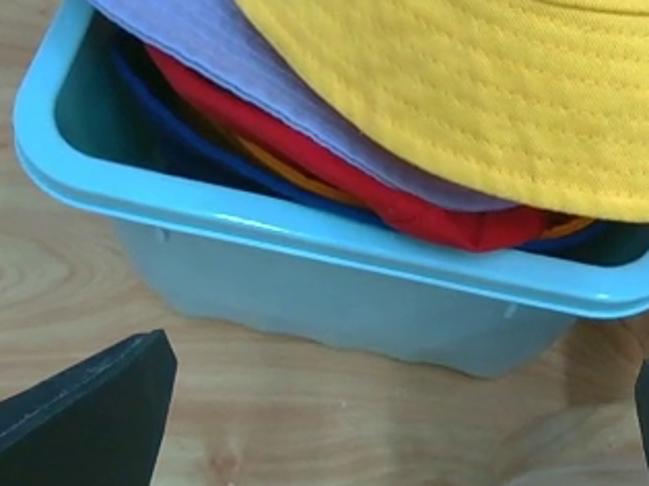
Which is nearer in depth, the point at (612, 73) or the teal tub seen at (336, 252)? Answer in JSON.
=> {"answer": "point at (612, 73)"}
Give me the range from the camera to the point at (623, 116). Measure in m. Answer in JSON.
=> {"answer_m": 0.195}
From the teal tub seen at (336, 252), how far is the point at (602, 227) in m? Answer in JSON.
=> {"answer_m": 0.086}
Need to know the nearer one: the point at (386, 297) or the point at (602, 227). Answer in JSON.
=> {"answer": "point at (602, 227)"}
